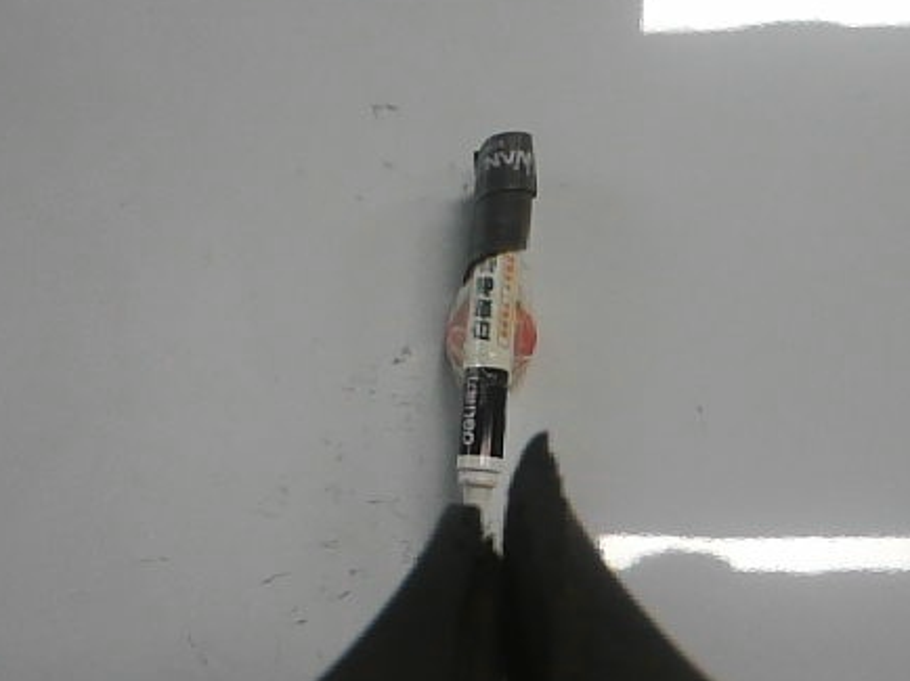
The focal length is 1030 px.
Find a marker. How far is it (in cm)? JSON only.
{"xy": [506, 172], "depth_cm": 33.0}
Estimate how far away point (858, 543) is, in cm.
33.0
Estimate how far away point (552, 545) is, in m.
0.106
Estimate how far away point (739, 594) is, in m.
0.327
